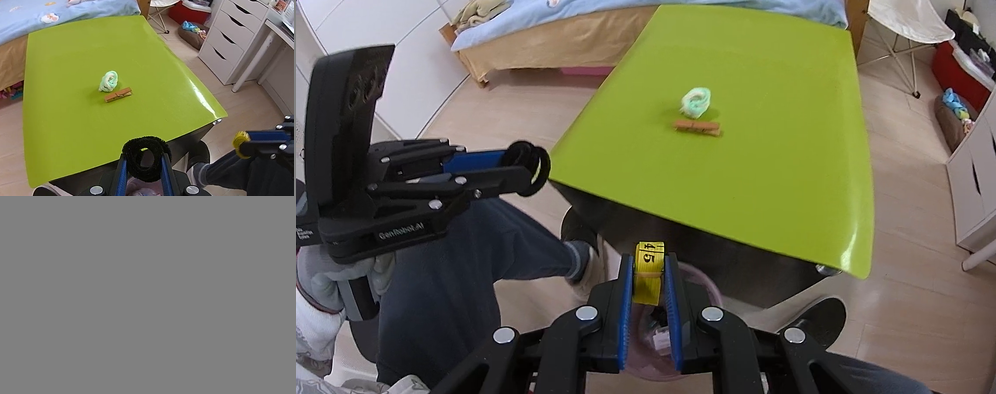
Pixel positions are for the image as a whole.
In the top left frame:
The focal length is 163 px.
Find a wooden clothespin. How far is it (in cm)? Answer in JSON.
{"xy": [118, 96], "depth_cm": 33.9}
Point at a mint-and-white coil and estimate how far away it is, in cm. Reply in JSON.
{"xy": [108, 80], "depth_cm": 33.2}
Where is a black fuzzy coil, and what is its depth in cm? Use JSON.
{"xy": [146, 158], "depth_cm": 12.1}
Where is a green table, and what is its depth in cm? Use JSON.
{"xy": [79, 52], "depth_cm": 42.0}
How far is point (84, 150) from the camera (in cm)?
27.0
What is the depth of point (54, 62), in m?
0.381
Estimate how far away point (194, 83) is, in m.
0.435
